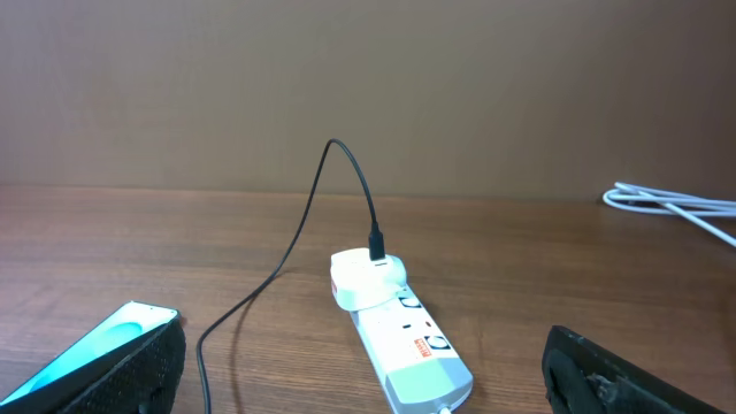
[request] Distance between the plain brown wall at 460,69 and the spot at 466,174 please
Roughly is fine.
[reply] Around 7 in, point to point.
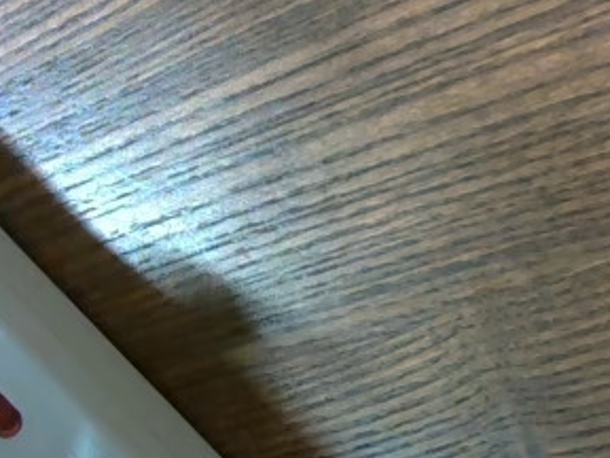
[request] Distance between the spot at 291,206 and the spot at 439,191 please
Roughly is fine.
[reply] Around 1 in, point to point.
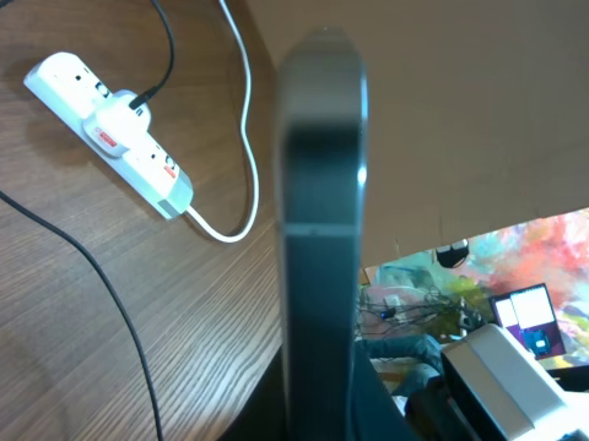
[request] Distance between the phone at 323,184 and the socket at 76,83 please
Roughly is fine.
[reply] Around 17 in, point to point.
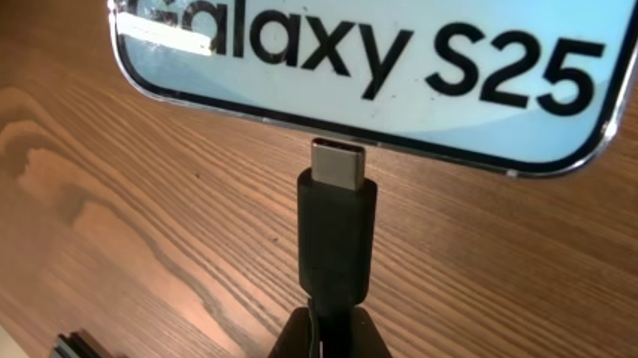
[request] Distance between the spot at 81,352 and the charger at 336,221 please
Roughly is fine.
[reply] Around 19 in, point to point.
